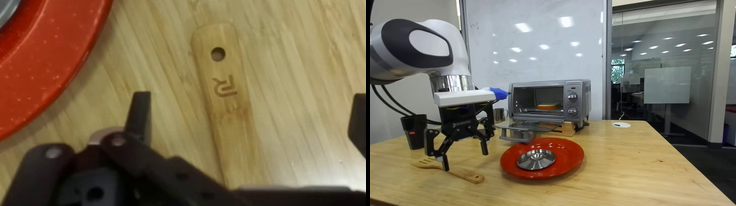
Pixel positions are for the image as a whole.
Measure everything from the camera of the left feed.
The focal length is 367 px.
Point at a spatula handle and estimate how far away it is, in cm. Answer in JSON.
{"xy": [228, 104], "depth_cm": 20.8}
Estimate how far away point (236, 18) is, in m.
0.21
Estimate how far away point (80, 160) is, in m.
0.11
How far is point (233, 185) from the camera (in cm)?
21.6
